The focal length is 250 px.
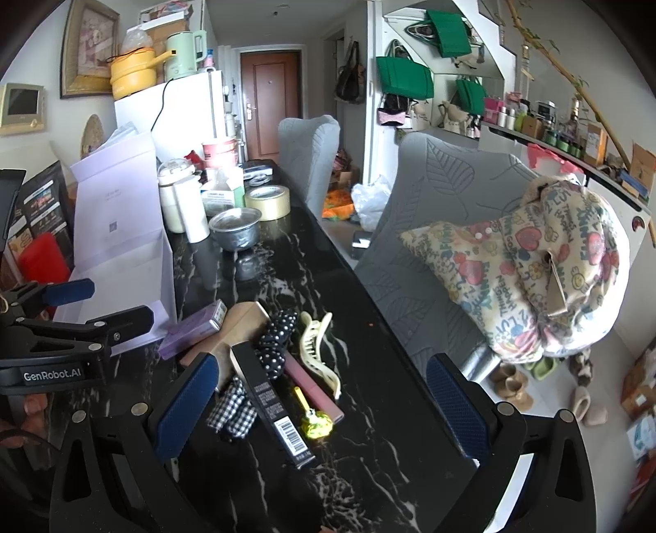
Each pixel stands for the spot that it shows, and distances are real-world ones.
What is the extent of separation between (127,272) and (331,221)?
1778 mm

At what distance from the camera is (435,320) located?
0.395 m

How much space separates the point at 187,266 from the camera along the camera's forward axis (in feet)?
1.316

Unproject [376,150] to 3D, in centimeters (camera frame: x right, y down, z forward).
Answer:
(43.3, -103.9, 180.0)

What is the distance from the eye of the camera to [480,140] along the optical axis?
117.4 cm

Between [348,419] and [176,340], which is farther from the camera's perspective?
[176,340]

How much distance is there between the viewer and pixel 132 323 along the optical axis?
11.8cm

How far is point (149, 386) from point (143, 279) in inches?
8.75

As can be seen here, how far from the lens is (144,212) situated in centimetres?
38.9

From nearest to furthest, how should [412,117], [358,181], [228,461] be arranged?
[228,461] < [412,117] < [358,181]

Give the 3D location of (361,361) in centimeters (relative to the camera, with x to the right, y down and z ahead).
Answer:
(4.2, 8.9, 26.4)

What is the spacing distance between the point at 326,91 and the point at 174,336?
10.606ft

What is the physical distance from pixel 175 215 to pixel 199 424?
0.423 metres

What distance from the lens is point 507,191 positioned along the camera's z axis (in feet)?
1.013

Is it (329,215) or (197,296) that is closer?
(197,296)

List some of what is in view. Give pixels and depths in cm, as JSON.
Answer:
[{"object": "long black box", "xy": [271, 398], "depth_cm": 18.7}, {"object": "pink tube", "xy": [311, 386], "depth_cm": 22.8}, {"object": "yellow-green hair pin", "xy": [313, 419], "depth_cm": 18.4}]

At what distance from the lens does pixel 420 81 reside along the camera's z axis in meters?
1.299

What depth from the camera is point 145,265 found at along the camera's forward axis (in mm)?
400
